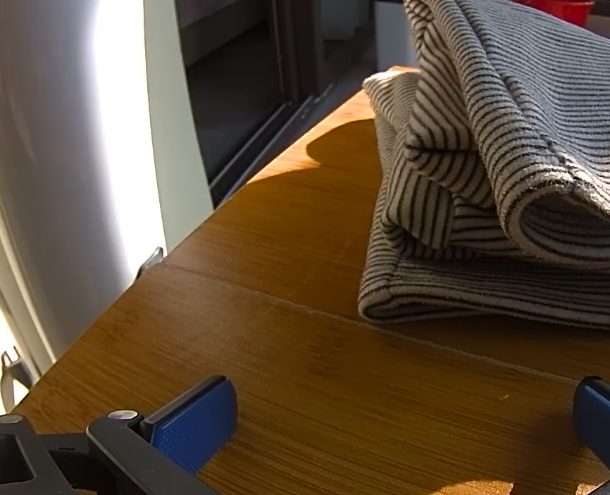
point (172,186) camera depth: 77.4 cm.
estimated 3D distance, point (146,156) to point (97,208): 5.0 cm.
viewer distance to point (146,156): 29.2 cm.
